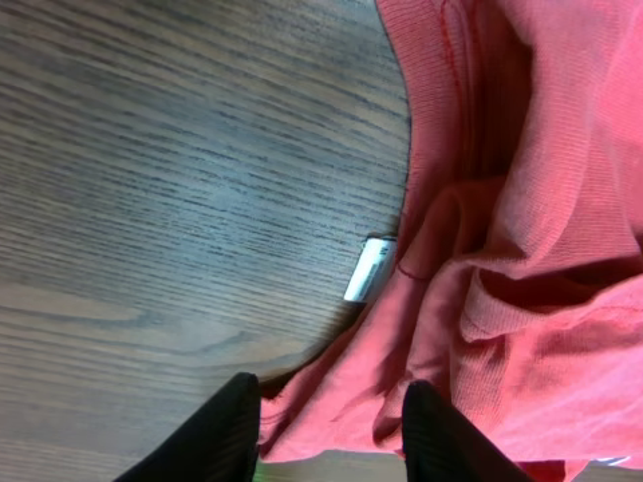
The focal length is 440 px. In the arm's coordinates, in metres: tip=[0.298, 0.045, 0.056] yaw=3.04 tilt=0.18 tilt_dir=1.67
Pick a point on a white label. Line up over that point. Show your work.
White label: at (374, 267)
Going straight down, the gripper lands at: (325, 225)
Offset right in the image ≈ 0.018 m
Offset up in the image ≈ -0.019 m
Image right, in the arm's axes = (cos(yaw), sin(yaw)) = (cos(3.04), sin(3.04)) = (-0.995, 0.101)
Image up, in the arm's axes = (-sin(yaw), cos(yaw)) = (-0.101, -0.995)
Move = offset right · image right + offset up · image up = 0.018 · (-0.995, 0.101) + (-0.019) · (-0.101, -0.995) = (-0.016, 0.021) m
New position = tip + move = (0.298, 0.045) + (-0.016, 0.021) = (0.282, 0.066) m
Length of the move = √((-0.016)² + 0.021²) = 0.026 m
Lined up before moving (within 0.02 m)? 0.026 ≥ 0.02, so no
